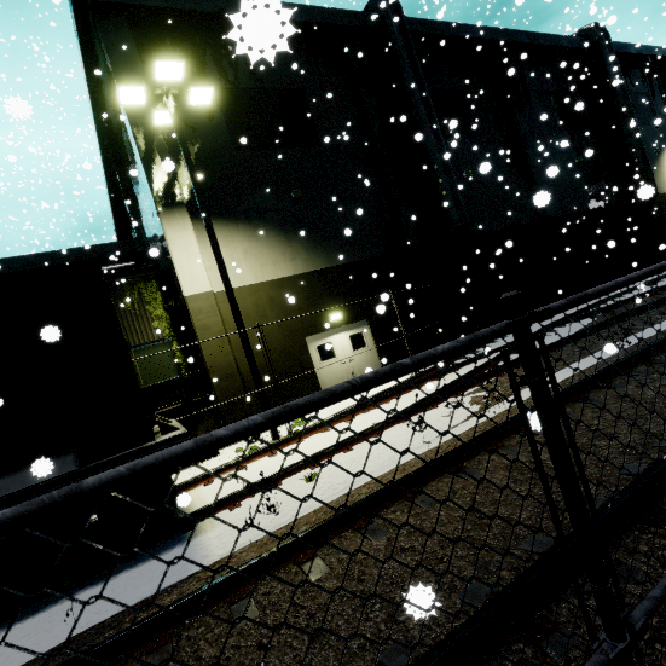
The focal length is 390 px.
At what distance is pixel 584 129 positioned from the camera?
25997mm

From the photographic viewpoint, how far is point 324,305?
1582 cm

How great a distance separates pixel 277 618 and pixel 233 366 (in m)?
10.7

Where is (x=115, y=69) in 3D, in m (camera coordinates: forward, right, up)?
(13.13, -7.38, 8.89)

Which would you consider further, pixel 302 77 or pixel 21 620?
pixel 302 77

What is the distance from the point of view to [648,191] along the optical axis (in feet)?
15.0

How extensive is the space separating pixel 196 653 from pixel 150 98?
15876 mm

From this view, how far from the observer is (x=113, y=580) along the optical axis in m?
4.70

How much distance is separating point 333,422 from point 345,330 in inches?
282

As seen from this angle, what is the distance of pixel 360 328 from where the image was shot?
54.2 feet

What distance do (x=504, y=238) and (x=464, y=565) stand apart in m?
20.9

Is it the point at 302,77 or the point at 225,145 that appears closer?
the point at 225,145

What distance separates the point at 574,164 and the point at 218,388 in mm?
25756

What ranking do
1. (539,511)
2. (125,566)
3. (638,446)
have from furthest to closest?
(125,566)
(638,446)
(539,511)

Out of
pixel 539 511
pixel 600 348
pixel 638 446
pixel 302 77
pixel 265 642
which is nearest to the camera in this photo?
pixel 265 642

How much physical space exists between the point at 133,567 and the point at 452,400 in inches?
251

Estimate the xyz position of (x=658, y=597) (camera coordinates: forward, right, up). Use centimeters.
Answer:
(129, 108, -88)

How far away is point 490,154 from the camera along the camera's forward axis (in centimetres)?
2159

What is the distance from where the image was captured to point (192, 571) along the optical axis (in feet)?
15.0

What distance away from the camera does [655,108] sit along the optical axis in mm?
30752

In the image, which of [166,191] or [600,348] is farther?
[166,191]

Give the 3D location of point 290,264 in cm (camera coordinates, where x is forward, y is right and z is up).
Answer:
(1544, -170, 272)

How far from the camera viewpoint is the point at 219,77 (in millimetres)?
15253
